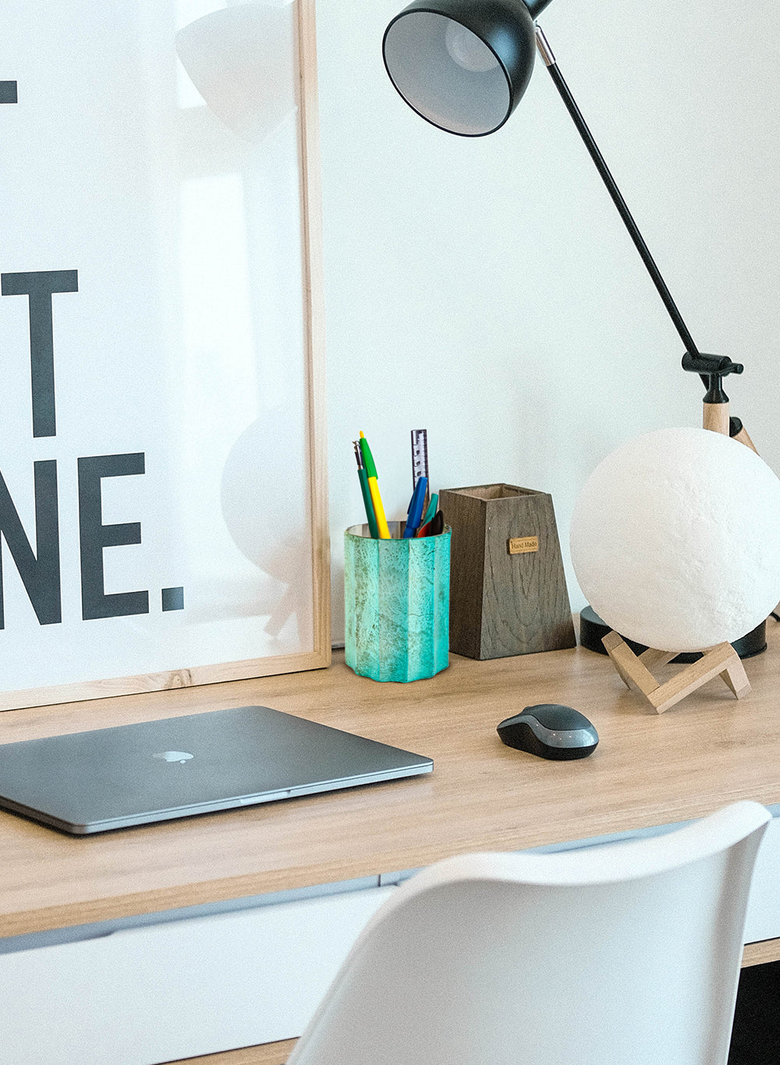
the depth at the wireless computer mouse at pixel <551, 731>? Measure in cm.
Around 142.3 cm

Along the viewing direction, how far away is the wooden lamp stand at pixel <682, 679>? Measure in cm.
Around 153.7 cm

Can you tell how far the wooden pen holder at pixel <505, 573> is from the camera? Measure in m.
Around 1.676 m

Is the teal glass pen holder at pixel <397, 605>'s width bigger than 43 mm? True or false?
True

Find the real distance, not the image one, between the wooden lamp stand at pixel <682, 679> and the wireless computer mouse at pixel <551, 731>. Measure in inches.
Around 6.6 in

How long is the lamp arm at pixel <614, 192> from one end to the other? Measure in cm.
Around 34.7 cm

